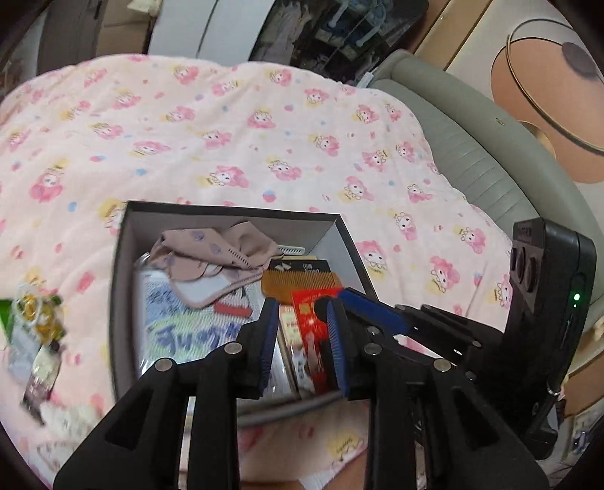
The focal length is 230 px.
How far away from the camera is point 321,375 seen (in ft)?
0.827

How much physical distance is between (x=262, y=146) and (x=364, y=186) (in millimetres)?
286

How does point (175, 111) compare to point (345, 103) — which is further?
point (345, 103)

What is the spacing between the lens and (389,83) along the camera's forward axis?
99.8 cm

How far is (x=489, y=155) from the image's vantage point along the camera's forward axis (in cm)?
62.8

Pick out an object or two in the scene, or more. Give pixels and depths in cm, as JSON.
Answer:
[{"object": "brown comb", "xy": [302, 280], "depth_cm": 31.9}, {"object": "shiny printed packet", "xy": [189, 323], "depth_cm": 23.0}, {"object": "grey padded headboard", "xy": [479, 158], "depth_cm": 64.0}, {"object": "open black box", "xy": [117, 264], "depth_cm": 17.4}, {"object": "pink cartoon-print blanket", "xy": [234, 124], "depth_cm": 55.7}]

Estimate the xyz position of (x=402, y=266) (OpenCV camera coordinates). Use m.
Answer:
(0.214, 0.043, 0.451)

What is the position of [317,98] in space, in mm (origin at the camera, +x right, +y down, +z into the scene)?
(59, -512, 687)

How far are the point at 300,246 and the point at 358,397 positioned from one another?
324 mm

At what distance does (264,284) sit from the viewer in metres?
0.292

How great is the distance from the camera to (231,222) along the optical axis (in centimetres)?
28.7

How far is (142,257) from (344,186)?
0.483 m

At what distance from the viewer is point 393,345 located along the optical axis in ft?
0.330

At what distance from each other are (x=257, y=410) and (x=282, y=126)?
68.2 cm

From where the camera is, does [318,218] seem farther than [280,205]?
No

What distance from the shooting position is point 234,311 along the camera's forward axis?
263 mm

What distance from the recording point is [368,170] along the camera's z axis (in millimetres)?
623

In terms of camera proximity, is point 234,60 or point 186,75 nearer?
point 186,75
